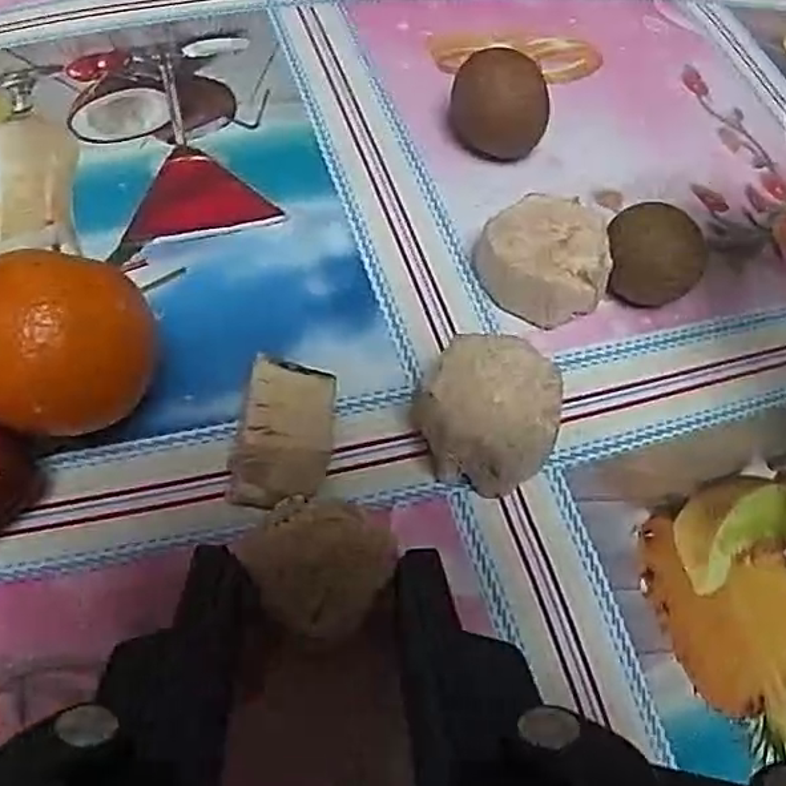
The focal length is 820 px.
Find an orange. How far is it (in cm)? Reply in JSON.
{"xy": [48, 333], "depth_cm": 12.1}
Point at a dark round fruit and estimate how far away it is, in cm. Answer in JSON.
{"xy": [661, 256], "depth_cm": 15.8}
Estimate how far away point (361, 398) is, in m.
0.152
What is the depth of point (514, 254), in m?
0.156
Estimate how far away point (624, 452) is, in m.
0.149
